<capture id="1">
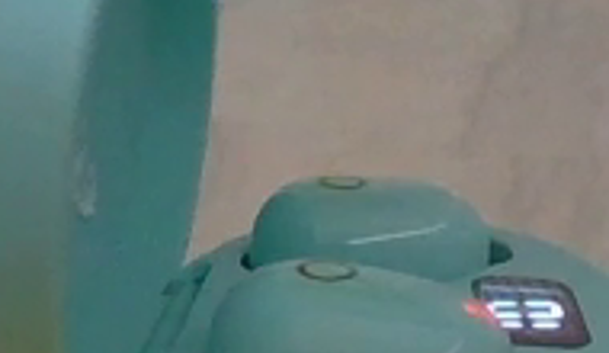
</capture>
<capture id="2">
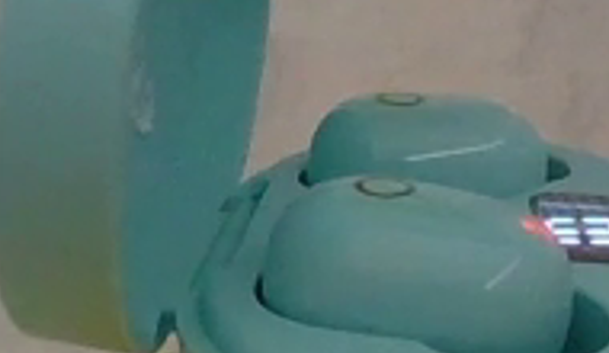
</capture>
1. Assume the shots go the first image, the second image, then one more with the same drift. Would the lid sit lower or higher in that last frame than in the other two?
higher
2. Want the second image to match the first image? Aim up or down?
up
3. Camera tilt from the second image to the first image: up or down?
up
